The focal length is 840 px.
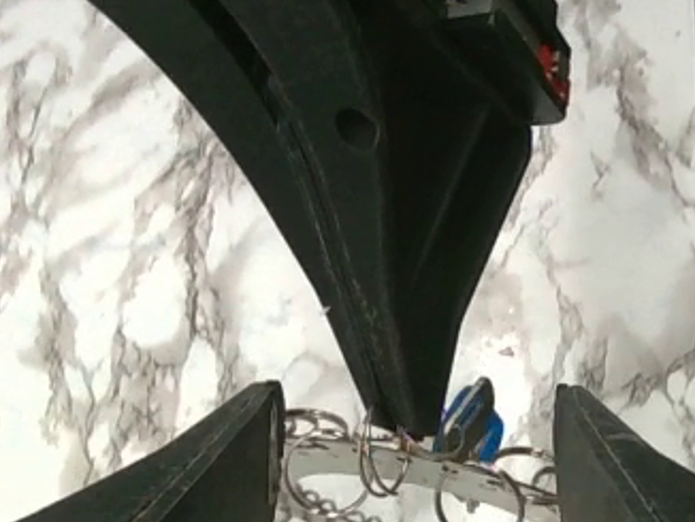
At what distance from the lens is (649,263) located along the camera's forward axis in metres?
0.459

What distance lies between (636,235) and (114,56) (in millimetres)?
427

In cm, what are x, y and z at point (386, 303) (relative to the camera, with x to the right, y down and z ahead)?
(0.9, 0.9, 18.1)

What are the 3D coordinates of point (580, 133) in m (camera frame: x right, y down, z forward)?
(0.148, -0.081, 0.518)

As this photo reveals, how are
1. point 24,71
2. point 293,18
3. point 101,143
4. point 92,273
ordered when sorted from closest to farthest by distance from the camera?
point 293,18 < point 92,273 < point 101,143 < point 24,71

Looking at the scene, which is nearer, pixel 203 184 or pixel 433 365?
pixel 433 365

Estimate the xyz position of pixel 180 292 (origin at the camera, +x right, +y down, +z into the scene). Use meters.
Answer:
(-0.104, 0.021, 0.543)

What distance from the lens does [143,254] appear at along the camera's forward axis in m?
0.568

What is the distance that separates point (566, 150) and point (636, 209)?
0.062 metres

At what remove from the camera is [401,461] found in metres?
0.207

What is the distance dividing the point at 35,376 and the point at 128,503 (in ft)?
1.583

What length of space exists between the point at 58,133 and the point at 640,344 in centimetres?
44.9

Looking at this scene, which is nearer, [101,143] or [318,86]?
[318,86]

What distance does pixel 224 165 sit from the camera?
0.587 metres

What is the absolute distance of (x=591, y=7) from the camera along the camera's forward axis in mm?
568

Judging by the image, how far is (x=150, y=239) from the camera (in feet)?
1.878

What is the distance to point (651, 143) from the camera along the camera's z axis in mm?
499

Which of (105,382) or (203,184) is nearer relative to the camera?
(105,382)

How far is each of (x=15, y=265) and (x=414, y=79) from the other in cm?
47.6

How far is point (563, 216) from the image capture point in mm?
490

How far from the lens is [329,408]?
472mm

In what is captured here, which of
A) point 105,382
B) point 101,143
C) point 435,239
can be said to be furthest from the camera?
point 101,143

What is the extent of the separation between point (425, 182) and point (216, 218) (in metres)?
0.387
